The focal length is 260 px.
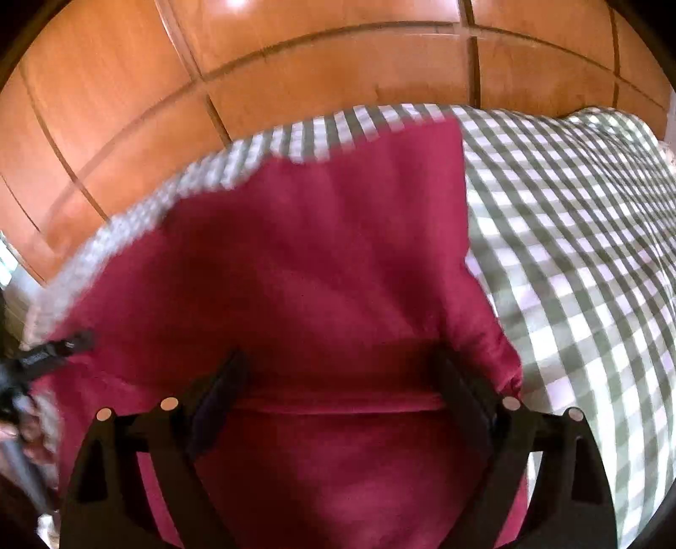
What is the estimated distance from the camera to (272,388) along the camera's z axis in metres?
0.118

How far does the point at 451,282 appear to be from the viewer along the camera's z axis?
120 millimetres

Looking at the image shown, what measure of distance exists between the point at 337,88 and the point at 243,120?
148 mm

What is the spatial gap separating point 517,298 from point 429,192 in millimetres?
81

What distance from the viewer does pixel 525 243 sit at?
142 millimetres

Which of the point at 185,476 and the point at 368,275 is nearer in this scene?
the point at 185,476

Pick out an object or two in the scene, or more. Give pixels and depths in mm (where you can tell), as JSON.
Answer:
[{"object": "shirt", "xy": [317, 262], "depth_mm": 152}, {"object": "checked bedcover", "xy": [571, 237]}]

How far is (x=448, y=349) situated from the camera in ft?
0.339

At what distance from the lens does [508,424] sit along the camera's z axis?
56 mm

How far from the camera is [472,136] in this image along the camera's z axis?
217 mm

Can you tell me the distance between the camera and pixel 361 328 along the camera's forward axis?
0.127 m

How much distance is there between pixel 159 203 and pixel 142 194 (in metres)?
0.144

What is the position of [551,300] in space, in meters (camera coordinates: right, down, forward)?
(0.127, 0.009, 0.112)

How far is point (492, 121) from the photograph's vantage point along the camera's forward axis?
0.723ft

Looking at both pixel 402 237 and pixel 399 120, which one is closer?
pixel 402 237

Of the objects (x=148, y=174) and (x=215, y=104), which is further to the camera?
(x=148, y=174)

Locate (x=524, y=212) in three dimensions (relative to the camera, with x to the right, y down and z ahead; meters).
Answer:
(0.150, -0.056, 0.158)

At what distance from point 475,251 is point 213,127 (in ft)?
1.313
